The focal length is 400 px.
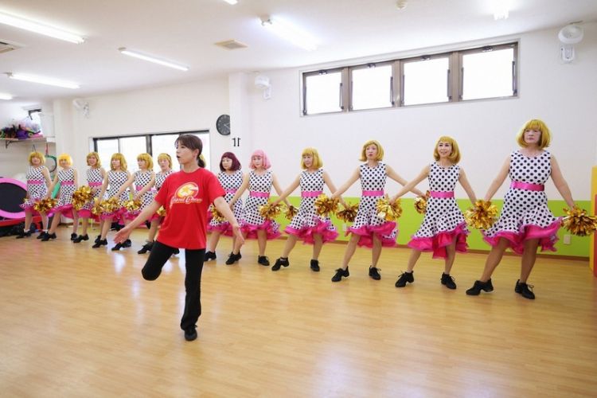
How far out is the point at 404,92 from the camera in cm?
719

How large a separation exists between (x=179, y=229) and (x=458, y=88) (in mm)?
5520

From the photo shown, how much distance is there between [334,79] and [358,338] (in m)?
5.80

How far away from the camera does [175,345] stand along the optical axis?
123 inches

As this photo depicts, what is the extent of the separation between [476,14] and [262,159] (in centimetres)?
347

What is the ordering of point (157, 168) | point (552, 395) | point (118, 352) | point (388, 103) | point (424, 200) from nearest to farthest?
point (552, 395), point (118, 352), point (424, 200), point (388, 103), point (157, 168)

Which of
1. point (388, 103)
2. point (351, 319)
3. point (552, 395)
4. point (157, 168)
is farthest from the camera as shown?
point (157, 168)

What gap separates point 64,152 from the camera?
36.0ft

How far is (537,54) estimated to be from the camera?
6043mm

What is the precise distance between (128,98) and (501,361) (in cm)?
1019

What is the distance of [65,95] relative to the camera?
10.6m

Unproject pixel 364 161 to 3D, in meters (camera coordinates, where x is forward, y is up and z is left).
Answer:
(4.97, 0.47, -0.82)

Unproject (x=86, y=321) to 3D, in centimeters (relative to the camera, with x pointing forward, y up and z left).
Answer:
(366, -111, 193)

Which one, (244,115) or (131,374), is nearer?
(131,374)

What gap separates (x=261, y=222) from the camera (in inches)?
228

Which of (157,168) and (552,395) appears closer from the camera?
(552,395)

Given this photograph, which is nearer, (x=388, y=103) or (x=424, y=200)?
(x=424, y=200)

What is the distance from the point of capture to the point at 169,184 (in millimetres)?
3174

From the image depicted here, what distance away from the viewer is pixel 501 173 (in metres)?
4.18

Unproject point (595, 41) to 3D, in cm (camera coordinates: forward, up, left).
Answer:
(567, 221, -417)

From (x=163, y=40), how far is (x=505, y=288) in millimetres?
5914

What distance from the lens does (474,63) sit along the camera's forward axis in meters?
6.64

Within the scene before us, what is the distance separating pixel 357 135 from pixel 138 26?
404 centimetres
